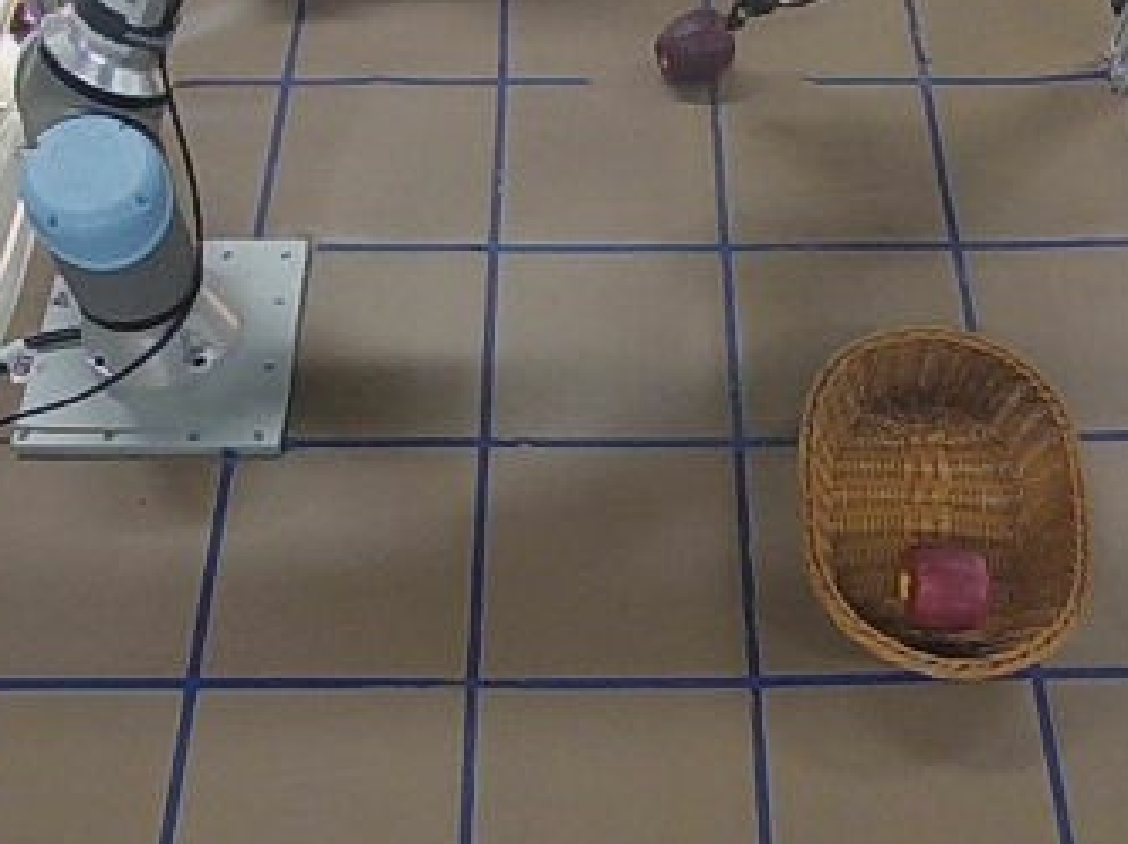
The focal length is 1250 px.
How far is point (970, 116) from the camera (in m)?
1.39
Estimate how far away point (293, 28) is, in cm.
146.2
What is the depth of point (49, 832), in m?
1.00
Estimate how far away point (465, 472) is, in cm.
116.3
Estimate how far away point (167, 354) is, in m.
1.16
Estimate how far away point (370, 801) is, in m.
1.01
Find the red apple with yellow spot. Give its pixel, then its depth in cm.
(943, 591), 100.8 cm
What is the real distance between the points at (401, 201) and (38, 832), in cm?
71.4
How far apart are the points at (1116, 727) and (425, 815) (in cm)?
57.2
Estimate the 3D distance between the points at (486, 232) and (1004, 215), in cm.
54.4
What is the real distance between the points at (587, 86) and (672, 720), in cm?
75.1
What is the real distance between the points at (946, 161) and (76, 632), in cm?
99.6
